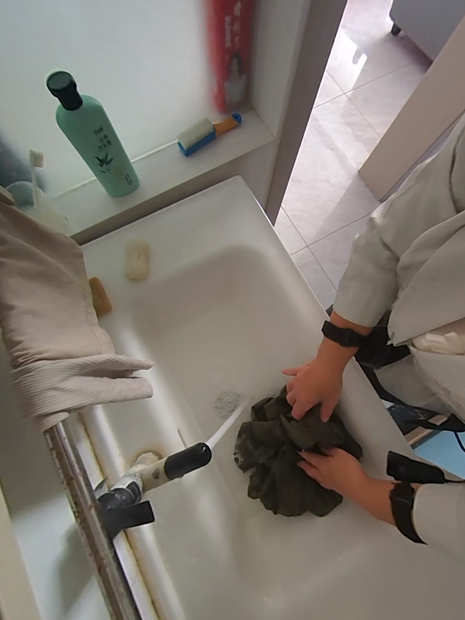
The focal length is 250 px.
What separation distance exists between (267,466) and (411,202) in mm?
541

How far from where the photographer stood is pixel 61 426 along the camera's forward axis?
220mm

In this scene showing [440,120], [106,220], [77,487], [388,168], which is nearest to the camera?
[77,487]

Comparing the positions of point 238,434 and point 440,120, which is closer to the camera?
point 238,434

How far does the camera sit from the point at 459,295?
210 millimetres

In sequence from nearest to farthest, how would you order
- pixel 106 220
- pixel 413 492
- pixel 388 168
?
pixel 413 492 → pixel 106 220 → pixel 388 168

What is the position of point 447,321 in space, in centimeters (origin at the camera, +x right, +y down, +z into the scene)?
(20.1, 1.1, 23.1)

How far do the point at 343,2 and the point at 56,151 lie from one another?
52.8 cm

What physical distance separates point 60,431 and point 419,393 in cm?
51.9

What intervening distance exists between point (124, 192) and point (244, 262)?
0.964 feet

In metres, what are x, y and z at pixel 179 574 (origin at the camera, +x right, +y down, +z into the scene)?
(-0.085, 0.427, 0.399)

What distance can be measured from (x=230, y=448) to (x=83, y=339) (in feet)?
1.350

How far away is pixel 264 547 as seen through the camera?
0.460 meters

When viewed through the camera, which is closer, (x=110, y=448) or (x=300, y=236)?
(x=110, y=448)

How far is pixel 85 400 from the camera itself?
24.9 centimetres

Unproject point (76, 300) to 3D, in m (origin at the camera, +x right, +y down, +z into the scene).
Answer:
(-0.211, -0.014, 0.335)

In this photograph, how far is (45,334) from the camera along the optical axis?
0.251m

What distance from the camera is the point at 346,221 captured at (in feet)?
4.841

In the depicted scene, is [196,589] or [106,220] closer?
[196,589]

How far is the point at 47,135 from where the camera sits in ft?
1.449

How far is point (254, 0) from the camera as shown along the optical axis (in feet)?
1.312

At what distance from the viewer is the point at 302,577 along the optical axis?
0.430 meters

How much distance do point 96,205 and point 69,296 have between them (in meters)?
0.310
